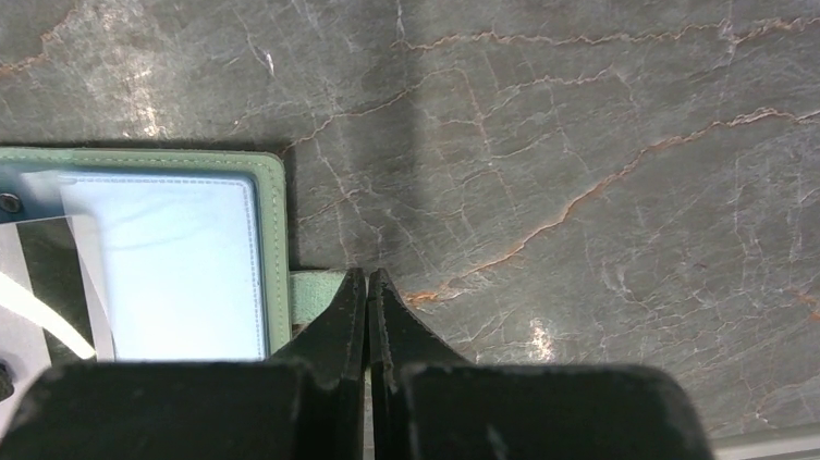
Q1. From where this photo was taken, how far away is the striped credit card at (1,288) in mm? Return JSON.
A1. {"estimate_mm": 135}

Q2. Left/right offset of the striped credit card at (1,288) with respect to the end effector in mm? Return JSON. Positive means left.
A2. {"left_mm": 106}

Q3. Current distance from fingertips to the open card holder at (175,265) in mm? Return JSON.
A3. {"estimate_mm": 59}

